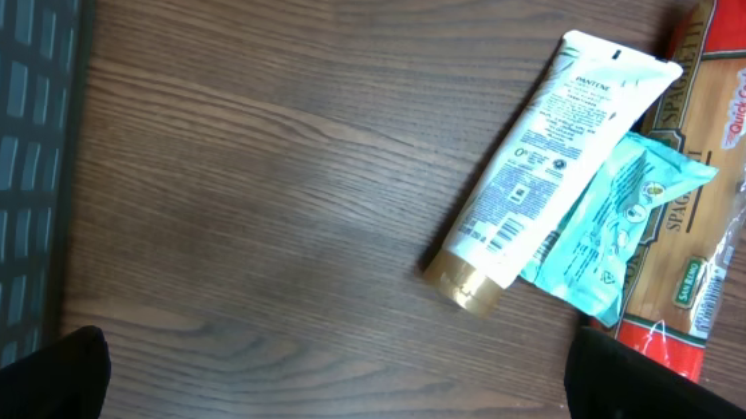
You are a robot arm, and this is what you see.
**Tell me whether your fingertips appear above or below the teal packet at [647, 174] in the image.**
In the image, the fingertips are below the teal packet at [647, 174].

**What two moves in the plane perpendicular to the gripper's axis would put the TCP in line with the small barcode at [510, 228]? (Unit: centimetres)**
Move 11.4 centimeters right and 6.4 centimeters down.

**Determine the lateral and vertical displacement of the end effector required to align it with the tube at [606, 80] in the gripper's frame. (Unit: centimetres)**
Move 18.4 centimeters right and 1.6 centimeters up.

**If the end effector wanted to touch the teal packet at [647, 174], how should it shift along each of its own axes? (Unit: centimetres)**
You'd move 20.5 centimeters right, 3.7 centimeters down and 18.6 centimeters forward.

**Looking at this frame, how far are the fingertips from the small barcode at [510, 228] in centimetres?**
Roughly 21.1 centimeters.

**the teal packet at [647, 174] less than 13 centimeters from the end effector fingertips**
no

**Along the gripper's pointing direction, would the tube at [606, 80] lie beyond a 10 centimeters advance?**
yes

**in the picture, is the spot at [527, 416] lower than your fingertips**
Yes.

